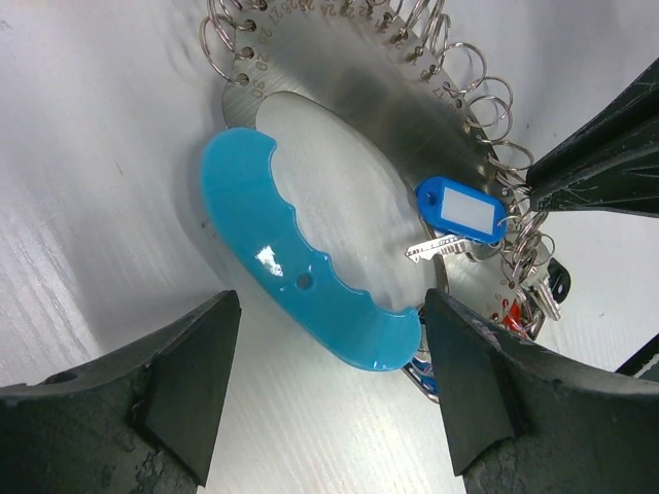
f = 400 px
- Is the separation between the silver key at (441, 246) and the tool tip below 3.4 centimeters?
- No.
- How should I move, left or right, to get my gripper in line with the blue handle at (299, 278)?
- Left.
